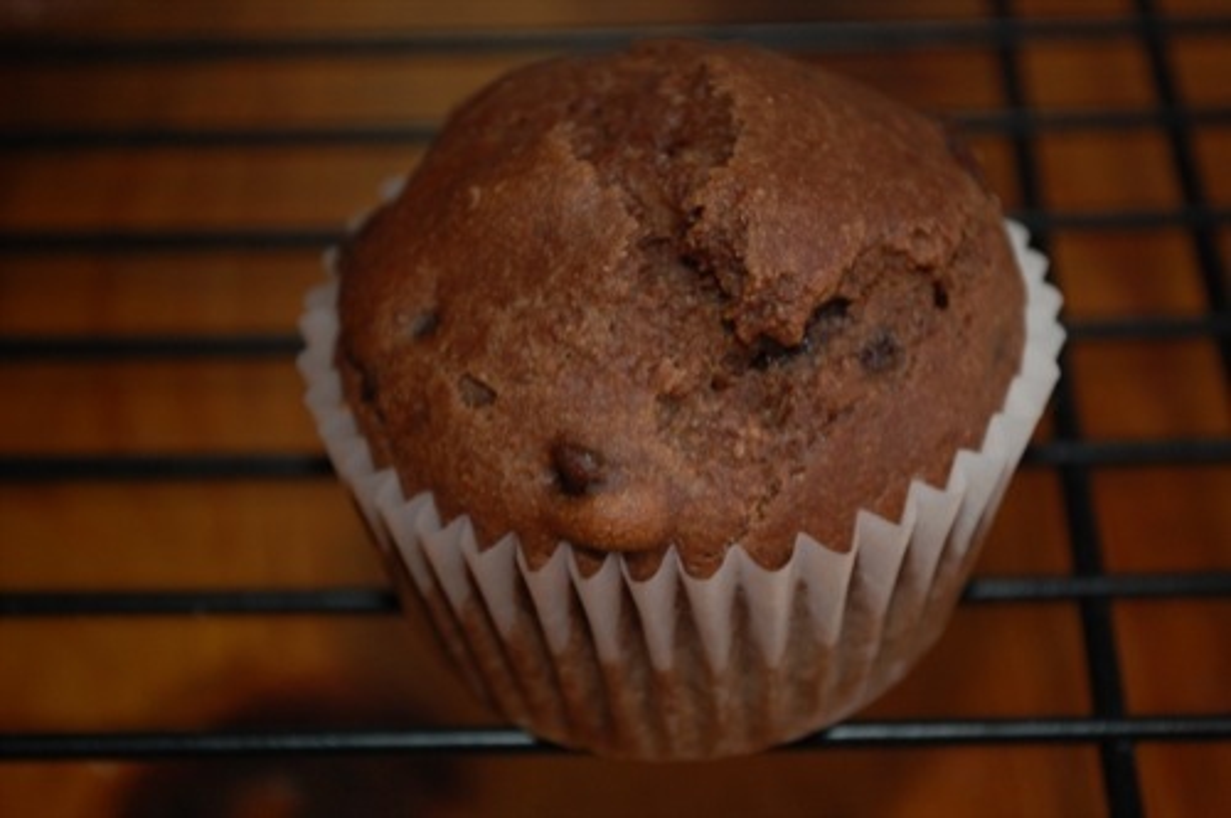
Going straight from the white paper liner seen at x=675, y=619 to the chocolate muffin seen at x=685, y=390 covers 22 mm.
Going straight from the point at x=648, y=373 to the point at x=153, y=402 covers 97 mm.
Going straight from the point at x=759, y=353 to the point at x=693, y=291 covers 8 mm.
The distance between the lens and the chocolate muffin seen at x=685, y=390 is 251 mm.
